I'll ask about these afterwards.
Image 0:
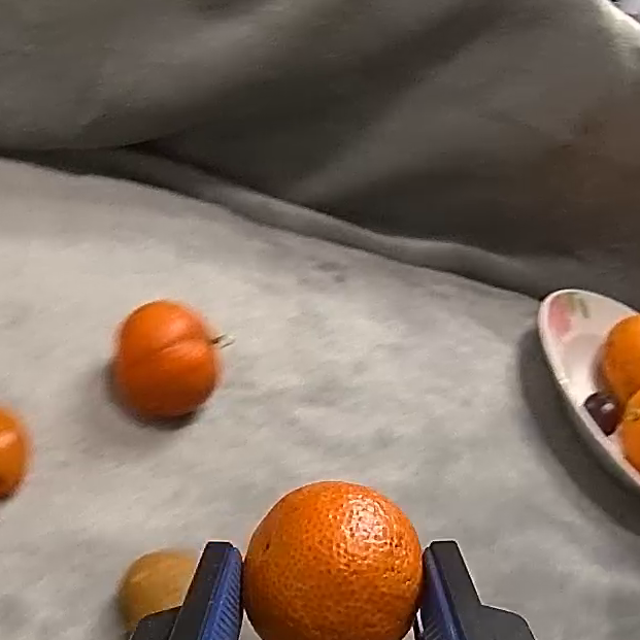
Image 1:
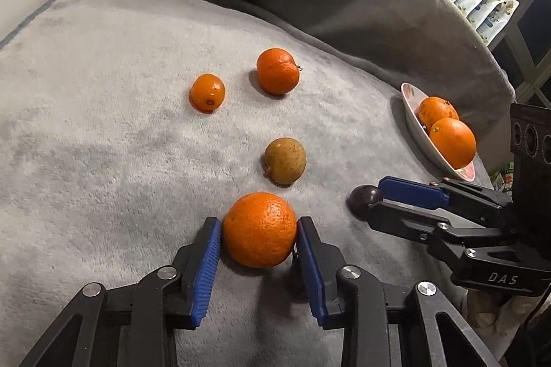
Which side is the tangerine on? Right.
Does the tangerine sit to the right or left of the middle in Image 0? Left.
